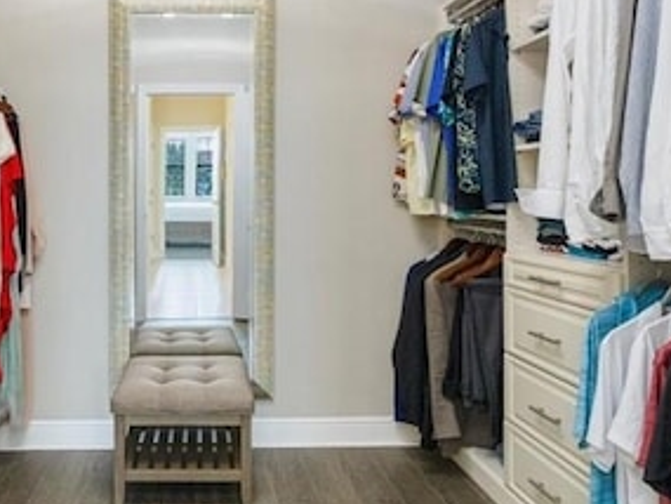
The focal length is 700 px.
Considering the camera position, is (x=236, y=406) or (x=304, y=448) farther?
(x=304, y=448)

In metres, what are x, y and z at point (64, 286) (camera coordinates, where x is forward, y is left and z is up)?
(2.96, 1.21, -0.16)

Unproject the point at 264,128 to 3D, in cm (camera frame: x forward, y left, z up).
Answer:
(307, 32, 55)

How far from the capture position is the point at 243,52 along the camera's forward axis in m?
3.02

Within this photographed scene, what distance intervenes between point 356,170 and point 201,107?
0.76m

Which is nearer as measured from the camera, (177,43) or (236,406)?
(236,406)

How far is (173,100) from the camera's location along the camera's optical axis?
3.01m

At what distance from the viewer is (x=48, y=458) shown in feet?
9.45

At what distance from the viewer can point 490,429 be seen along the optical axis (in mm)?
2920

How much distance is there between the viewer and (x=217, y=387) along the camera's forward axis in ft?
8.25

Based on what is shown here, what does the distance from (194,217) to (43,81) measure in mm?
913

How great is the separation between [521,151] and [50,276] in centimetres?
198

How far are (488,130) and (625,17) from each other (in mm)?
956

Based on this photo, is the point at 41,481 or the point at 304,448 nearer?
the point at 41,481

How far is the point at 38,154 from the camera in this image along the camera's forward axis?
9.46 feet

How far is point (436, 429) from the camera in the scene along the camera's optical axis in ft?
9.57

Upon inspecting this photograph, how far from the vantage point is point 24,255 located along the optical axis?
272 cm

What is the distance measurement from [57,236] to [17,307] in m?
0.37

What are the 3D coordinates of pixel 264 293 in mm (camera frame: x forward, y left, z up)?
(3140, 331, -180)

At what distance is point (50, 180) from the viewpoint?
114 inches

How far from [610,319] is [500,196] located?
803 millimetres
